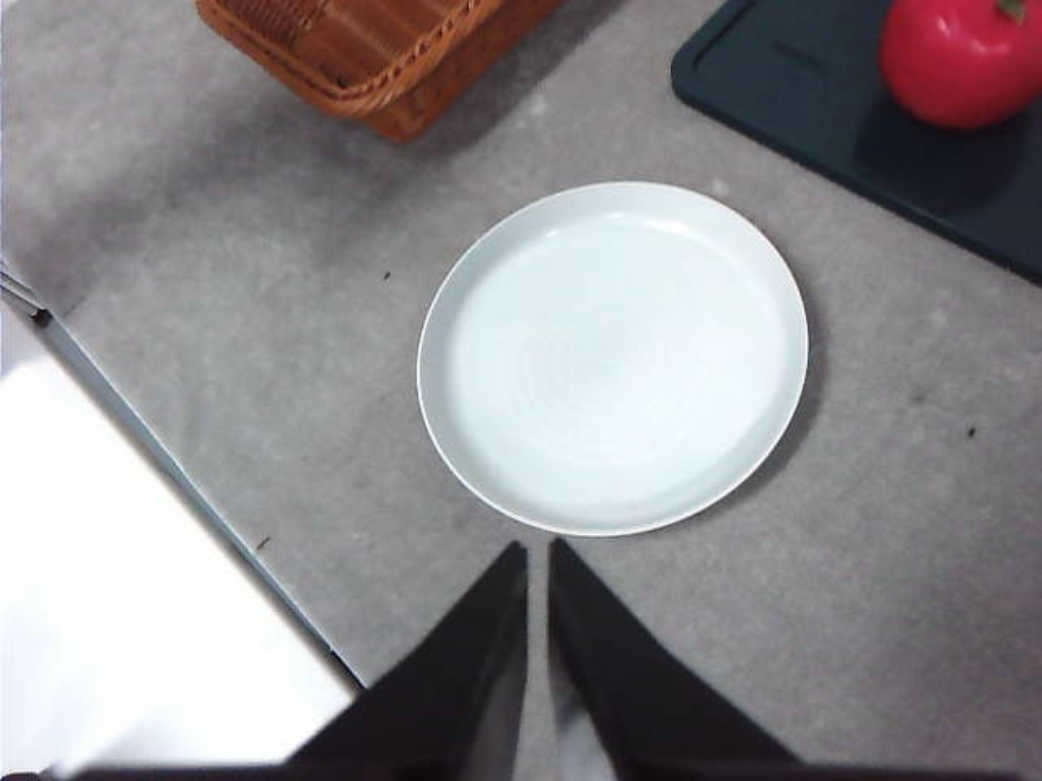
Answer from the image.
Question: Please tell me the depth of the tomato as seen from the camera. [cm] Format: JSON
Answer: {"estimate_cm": 32.0}

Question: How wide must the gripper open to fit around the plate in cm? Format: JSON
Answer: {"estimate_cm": 18.4}

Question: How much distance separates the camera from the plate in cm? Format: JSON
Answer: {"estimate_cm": 36.1}

